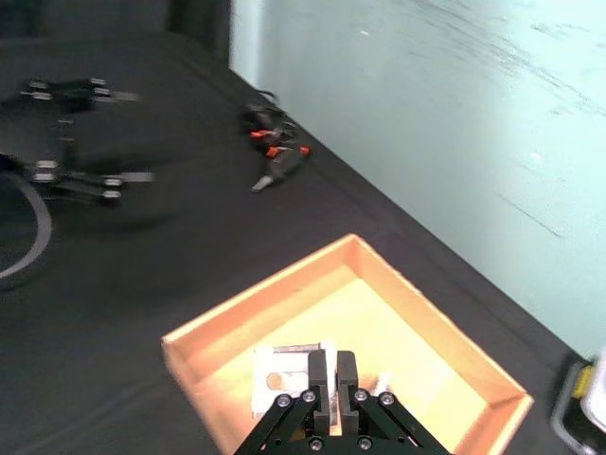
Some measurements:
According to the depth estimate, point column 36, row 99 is 261 millimeters from the camera.
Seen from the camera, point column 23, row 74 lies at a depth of 496 millimeters.
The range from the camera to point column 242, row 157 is 477 millimeters.
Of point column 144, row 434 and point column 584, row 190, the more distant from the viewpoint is point column 584, row 190.
